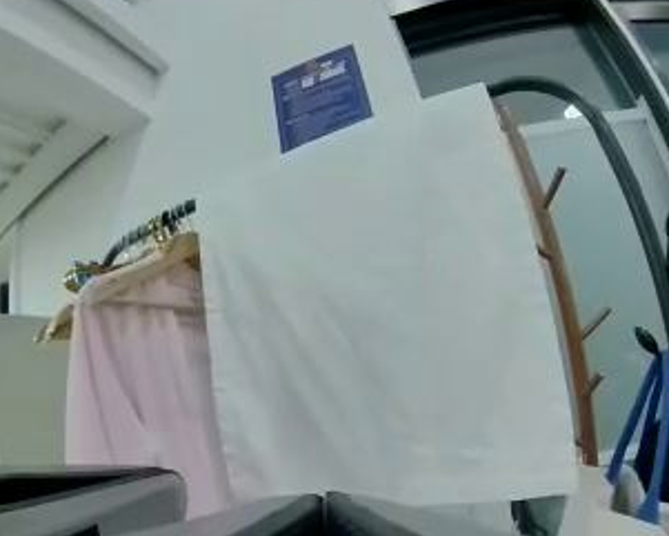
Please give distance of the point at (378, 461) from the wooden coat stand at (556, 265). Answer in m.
Looks like 0.538m.

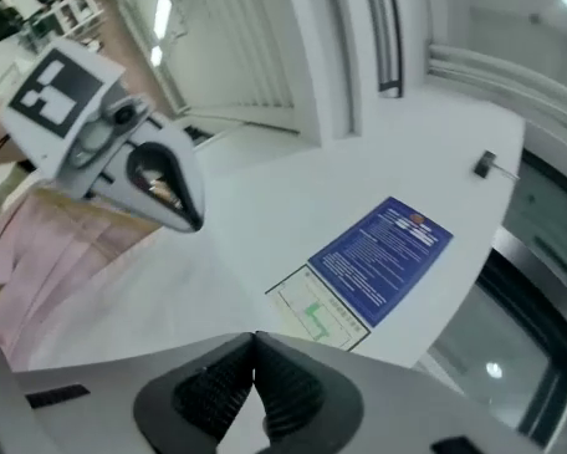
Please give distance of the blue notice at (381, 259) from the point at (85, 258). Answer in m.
Looks like 0.794m.

